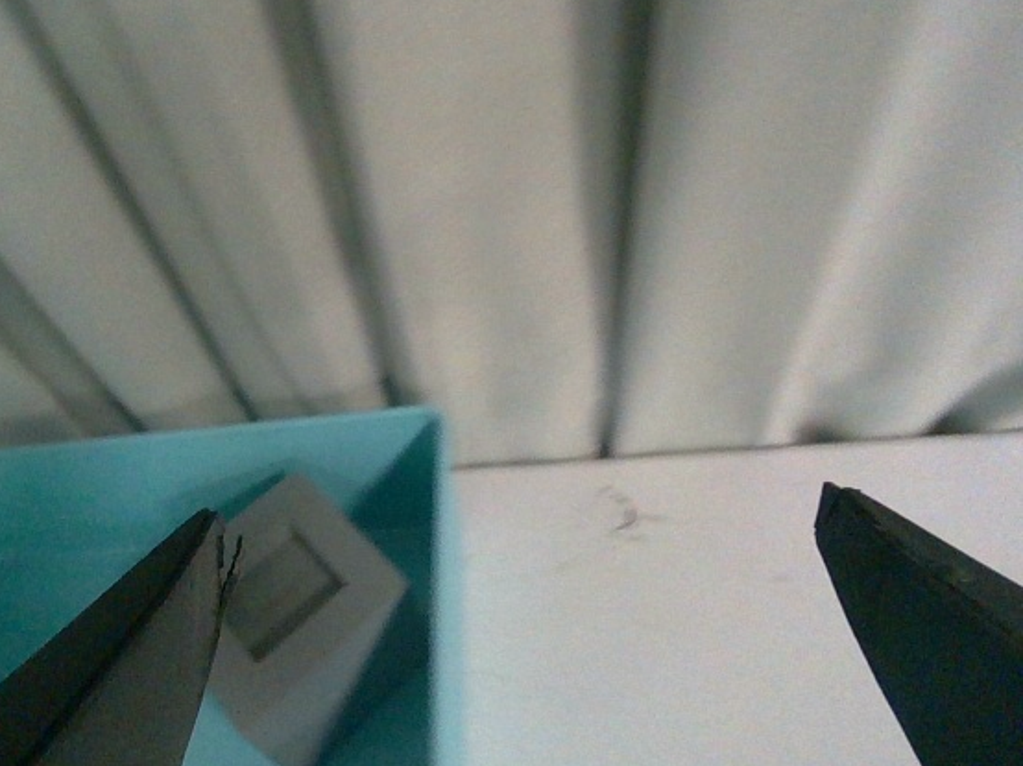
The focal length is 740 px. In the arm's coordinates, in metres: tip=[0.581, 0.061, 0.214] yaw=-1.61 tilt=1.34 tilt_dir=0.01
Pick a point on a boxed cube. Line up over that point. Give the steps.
Boxed cube: at (305, 639)
Spot straight below the gripper: below the image
Error right in the image ~ -0.103 m
Error up in the image ~ 0.086 m
Image right, in the arm's axes = (cos(yaw), sin(yaw)) = (cos(-1.61), sin(-1.61)) = (-0.039, -0.999)
Image up, in the arm's axes = (-sin(yaw), cos(yaw)) = (0.999, -0.039)
Move = error right * image right + error up * image up = -0.103 * (-0.039, -0.999) + 0.086 * (0.999, -0.039) = (0.090, 0.100) m
Target = tip + move = (0.581, 0.061) + (0.090, 0.100) = (0.671, 0.161) m
Distance to move = sqrt(0.090**2 + 0.100**2) = 0.135 m
Lined up before the move (within 0.02 m)? 0.135 >= 0.02, so no
